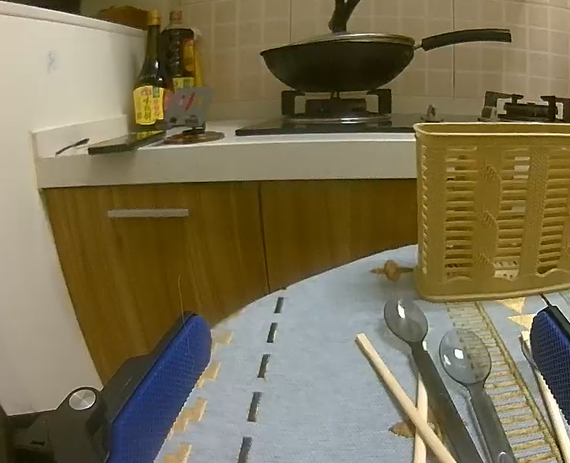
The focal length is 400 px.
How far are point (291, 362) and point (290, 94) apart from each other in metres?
0.635

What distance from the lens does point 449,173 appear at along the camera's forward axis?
28.3cm

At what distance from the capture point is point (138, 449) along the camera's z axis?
0.246 ft

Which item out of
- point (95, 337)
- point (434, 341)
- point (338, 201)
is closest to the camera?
point (434, 341)

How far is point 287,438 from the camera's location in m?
0.210

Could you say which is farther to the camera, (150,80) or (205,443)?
(150,80)

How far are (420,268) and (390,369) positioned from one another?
0.111 metres

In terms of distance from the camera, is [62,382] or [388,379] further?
[62,382]

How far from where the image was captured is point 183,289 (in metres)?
0.620

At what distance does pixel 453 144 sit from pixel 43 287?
66.4cm

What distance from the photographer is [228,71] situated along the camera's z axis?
105.6cm

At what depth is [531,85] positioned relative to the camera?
3.021ft

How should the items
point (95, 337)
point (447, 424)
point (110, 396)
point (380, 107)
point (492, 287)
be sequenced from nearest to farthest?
1. point (110, 396)
2. point (447, 424)
3. point (492, 287)
4. point (95, 337)
5. point (380, 107)

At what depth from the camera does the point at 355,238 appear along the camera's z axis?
0.543m

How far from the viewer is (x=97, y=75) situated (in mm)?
737

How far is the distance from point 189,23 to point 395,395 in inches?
43.90

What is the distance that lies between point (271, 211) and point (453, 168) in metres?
0.310

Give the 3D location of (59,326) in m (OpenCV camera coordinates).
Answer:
(-0.421, 0.174, 0.639)

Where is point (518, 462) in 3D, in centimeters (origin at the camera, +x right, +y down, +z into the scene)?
(11.3, 12.6, 15.9)

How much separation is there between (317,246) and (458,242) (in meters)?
0.274

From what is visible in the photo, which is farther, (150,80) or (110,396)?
(150,80)

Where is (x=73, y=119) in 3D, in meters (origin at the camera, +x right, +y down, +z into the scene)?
(-0.420, -0.201, 0.681)

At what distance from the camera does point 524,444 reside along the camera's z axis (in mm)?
168
